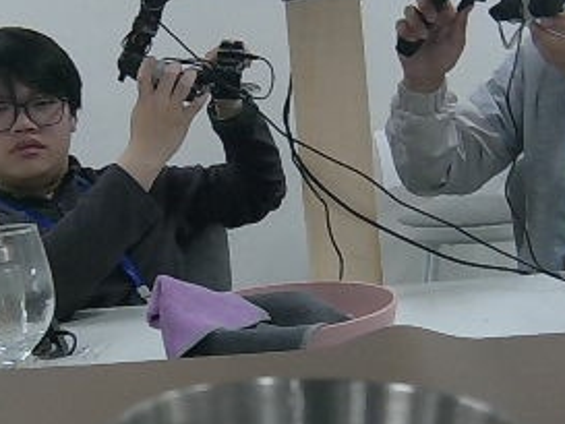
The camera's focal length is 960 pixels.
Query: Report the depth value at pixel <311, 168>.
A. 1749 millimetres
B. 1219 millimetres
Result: B. 1219 millimetres
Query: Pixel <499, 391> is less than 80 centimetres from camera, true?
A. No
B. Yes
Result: B. Yes
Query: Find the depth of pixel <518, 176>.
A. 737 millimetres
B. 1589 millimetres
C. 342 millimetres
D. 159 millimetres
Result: B. 1589 millimetres
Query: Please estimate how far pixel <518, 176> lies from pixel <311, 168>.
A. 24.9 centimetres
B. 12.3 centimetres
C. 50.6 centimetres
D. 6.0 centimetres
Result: C. 50.6 centimetres
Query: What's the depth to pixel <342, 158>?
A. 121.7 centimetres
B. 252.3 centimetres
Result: A. 121.7 centimetres
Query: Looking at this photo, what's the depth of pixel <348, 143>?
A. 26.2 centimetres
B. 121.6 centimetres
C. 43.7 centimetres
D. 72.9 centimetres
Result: B. 121.6 centimetres
